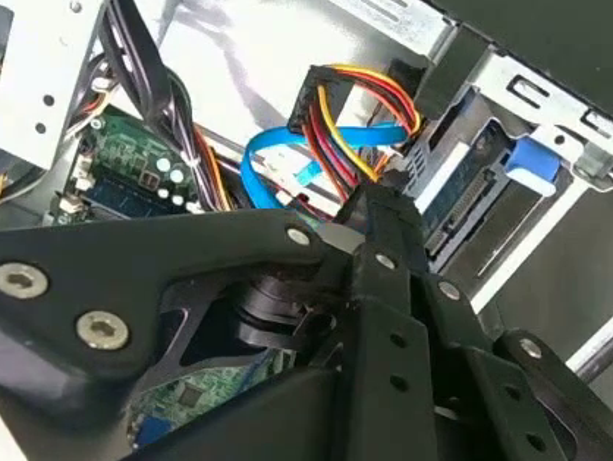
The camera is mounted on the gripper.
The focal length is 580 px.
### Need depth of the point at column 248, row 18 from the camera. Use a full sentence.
Measured from the camera, the point at column 248, row 18 is 0.321 meters away.

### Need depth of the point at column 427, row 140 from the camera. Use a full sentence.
Measured from the camera, the point at column 427, row 140 is 0.231 meters away.

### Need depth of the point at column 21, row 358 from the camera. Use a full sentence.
Measured from the camera, the point at column 21, row 358 is 0.066 meters away.

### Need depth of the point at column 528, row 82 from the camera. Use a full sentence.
Measured from the camera, the point at column 528, row 82 is 0.157 meters away.

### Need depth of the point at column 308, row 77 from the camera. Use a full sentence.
Measured from the camera, the point at column 308, row 77 is 0.186 meters away.

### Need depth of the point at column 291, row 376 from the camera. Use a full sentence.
Measured from the camera, the point at column 291, row 376 is 0.084 meters away.

